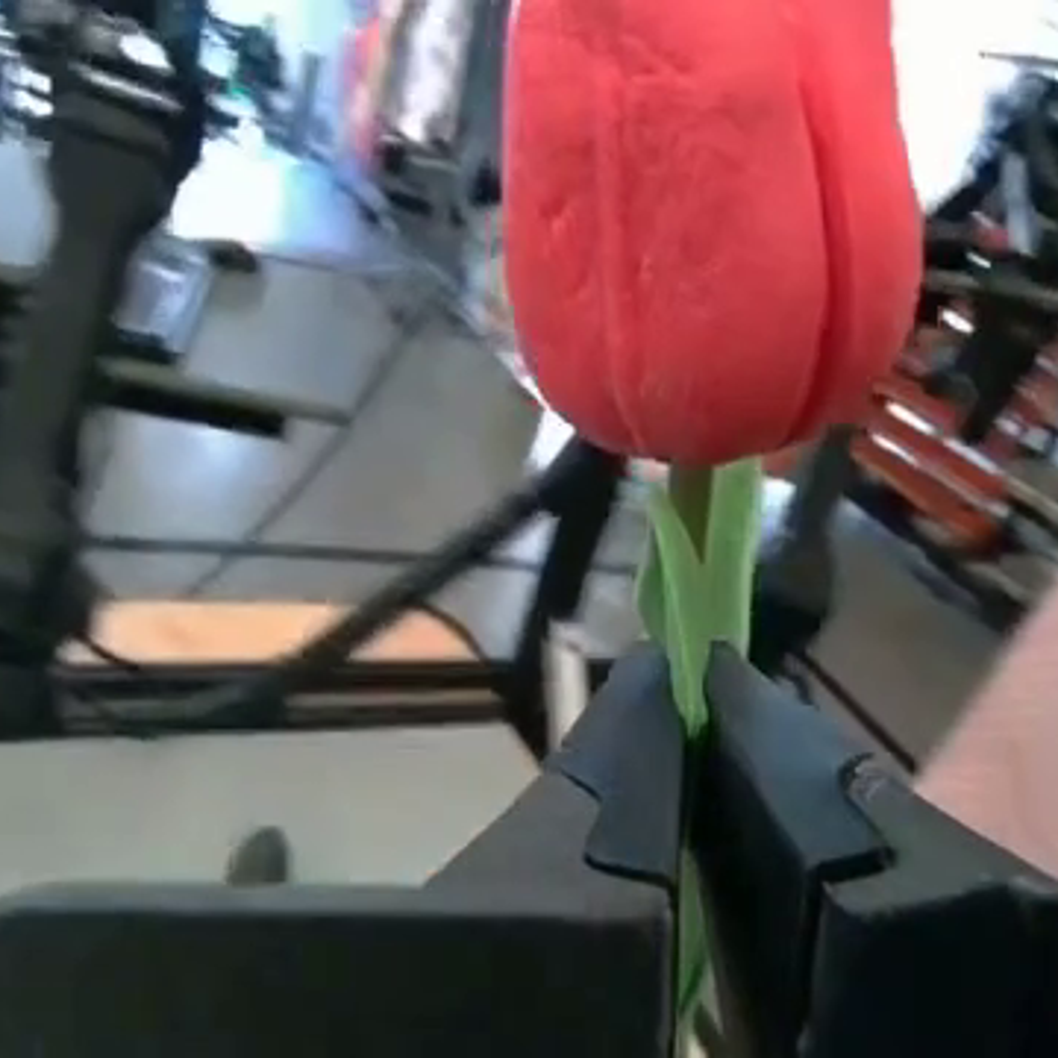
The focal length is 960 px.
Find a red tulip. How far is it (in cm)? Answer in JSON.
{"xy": [709, 218], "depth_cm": 8.6}
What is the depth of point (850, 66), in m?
0.088
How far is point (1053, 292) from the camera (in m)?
0.544
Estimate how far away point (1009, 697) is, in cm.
216.3
